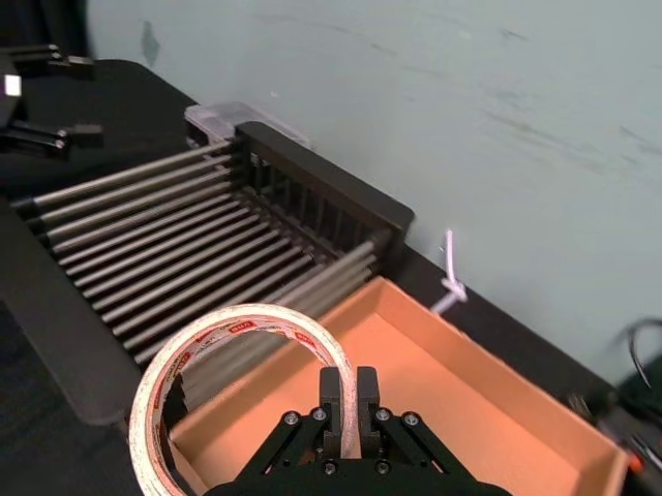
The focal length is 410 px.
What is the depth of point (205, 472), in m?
0.244
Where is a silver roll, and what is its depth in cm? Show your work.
Position in the image: (120, 178)
Endpoints: (35, 203), (227, 145)
Apparent size = √((227 - 35)² + (203 - 145)²) = 201 px
Actual size ≈ 17.0 cm
Distance = focal length · actual size / apparent size = 410 · 17.0 / 201 = 34.7 cm
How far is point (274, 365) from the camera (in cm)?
27.0
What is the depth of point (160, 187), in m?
0.381
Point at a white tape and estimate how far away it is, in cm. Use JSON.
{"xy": [217, 328], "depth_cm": 18.9}
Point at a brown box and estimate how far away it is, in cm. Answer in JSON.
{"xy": [518, 439], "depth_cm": 28.8}
